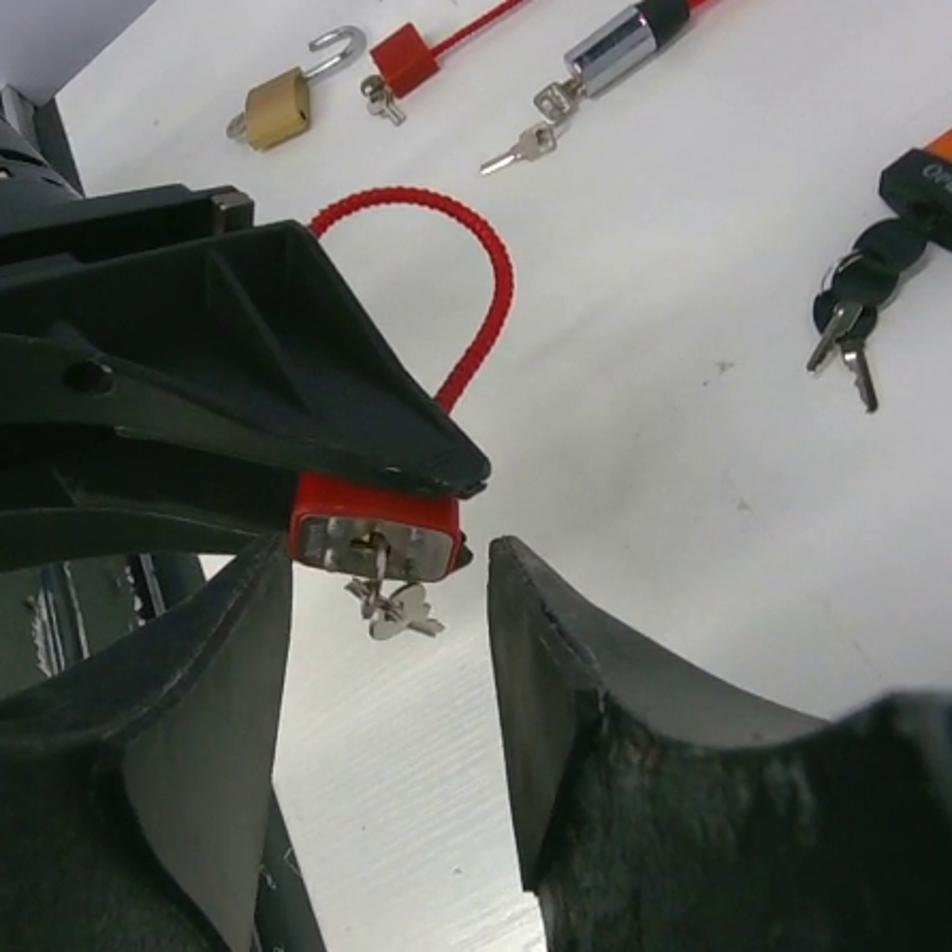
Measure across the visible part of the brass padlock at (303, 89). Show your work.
Physical size ≈ 10.1 cm
Opposite edges: (241, 140), (364, 41)
Size in pixels = √((364 - 241)² + (140 - 41)²) = 158 px
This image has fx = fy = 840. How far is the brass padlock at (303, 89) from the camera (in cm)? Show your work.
Distance from the camera = focal length × physical size / size in pixels = 840 × 10.1 / 158 = 53.7 cm
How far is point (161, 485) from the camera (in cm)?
18.6
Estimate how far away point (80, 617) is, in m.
0.472
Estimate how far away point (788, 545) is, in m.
0.309
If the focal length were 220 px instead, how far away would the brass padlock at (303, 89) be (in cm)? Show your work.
Distance from the camera = focal length × physical size / size in pixels = 220 × 10.1 / 158 = 14.1 cm
